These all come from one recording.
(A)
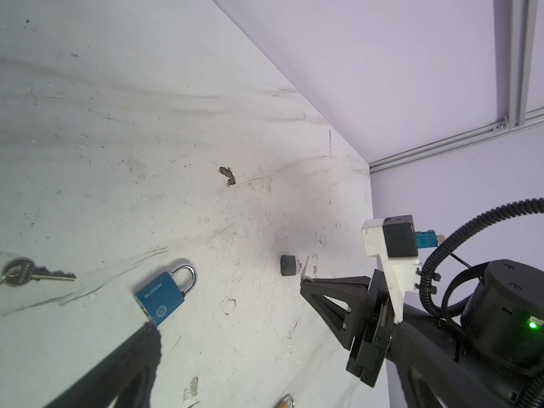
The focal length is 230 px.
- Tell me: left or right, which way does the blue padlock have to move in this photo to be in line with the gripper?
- right
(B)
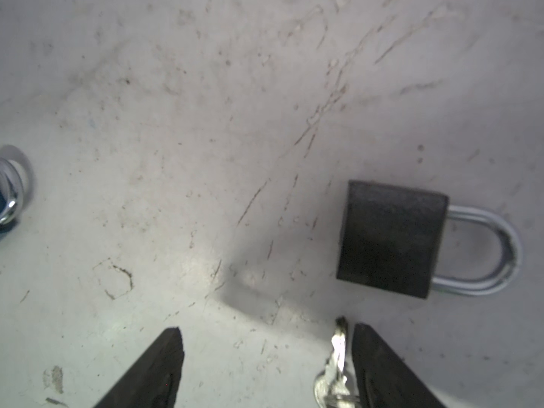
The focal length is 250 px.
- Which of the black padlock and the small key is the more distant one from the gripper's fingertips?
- the black padlock
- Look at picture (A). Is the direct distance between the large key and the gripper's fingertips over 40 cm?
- no
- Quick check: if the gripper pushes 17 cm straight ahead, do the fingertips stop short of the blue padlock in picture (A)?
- no
